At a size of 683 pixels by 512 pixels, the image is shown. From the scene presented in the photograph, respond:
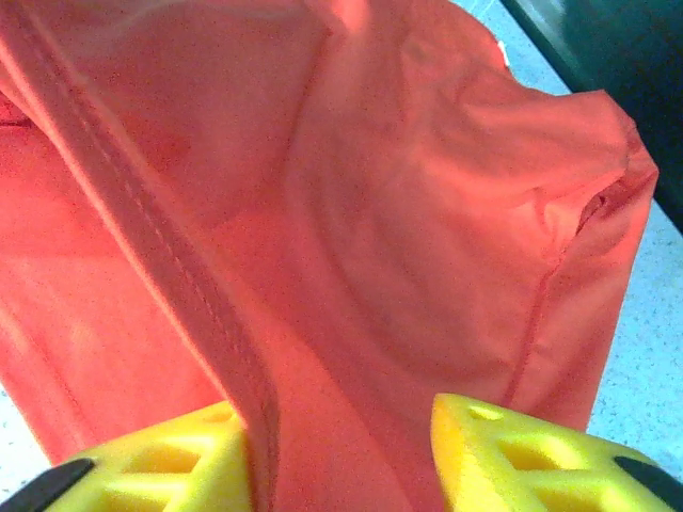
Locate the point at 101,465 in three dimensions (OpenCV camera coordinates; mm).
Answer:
(-37, 31, 63)

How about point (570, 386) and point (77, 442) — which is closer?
point (77, 442)

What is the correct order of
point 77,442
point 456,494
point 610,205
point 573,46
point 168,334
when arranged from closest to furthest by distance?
point 456,494
point 77,442
point 168,334
point 610,205
point 573,46

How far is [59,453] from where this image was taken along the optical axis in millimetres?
165

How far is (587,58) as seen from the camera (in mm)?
473

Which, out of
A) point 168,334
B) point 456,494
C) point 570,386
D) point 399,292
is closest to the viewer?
point 456,494

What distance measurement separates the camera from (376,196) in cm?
29.1

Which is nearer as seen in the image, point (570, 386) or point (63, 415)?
point (63, 415)

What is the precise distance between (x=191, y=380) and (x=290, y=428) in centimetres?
5.3

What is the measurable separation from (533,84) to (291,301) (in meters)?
0.384

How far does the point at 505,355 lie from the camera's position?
283mm

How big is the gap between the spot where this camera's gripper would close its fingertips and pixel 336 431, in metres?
0.133

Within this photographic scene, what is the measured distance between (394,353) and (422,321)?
0.031 metres

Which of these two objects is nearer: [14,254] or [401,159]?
[14,254]

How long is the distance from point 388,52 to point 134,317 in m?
0.299

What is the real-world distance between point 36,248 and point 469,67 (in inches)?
14.20

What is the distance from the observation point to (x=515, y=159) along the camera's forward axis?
1.064ft

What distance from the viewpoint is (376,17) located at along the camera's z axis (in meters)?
0.371

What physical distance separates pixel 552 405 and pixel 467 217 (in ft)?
0.477

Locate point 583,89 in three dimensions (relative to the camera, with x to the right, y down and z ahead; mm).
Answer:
(283, -202, 487)

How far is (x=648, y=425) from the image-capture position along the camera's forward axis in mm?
315

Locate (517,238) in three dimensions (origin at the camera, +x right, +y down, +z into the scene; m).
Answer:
(0.139, -0.018, 0.334)

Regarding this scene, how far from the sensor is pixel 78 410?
6.81 inches

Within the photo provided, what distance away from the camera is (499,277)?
0.310 meters

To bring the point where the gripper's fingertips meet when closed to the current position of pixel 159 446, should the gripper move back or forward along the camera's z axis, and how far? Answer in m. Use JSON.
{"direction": "back", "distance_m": 0.022}

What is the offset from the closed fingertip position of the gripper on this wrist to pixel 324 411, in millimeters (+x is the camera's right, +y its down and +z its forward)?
(-11, 43, 123)

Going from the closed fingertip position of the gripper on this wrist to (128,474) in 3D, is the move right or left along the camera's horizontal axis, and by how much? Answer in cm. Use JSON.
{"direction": "left", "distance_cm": 3.3}
